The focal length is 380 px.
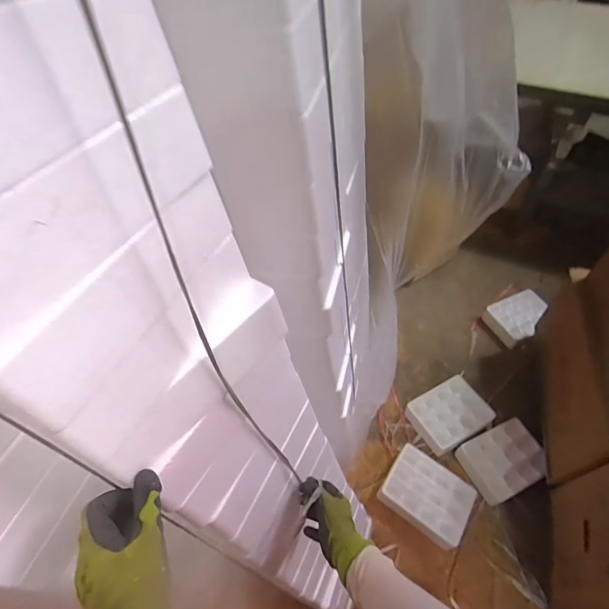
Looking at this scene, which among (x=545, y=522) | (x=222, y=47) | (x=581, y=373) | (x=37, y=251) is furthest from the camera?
(x=545, y=522)

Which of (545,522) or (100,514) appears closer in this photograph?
(100,514)

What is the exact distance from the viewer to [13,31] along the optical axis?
186 mm

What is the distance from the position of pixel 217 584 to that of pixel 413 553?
1.806 ft

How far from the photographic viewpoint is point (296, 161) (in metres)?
0.381

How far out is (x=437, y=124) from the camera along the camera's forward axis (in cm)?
61.3

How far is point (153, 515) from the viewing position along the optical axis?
343mm

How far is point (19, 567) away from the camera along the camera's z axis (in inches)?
18.03

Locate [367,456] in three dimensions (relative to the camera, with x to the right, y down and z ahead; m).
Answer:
(0.215, 0.522, 1.289)

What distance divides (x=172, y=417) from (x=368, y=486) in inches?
39.12

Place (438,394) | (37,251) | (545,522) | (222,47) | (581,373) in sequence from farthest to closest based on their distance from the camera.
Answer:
(438,394), (545,522), (581,373), (222,47), (37,251)

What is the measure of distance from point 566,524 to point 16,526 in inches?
47.48

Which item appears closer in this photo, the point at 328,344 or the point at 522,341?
the point at 328,344

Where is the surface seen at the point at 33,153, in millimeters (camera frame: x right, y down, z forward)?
(-151, -84, 209)

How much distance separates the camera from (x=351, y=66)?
0.534 metres

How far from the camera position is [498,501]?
1132 mm

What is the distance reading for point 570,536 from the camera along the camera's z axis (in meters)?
0.966

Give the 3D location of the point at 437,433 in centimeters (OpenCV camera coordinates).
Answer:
(43.8, 42.4, 123.1)

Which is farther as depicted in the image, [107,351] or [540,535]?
[540,535]

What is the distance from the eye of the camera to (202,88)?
35.0 cm

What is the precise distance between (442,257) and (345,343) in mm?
1040

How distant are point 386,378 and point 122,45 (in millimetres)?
827

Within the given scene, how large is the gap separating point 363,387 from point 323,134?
2.164ft
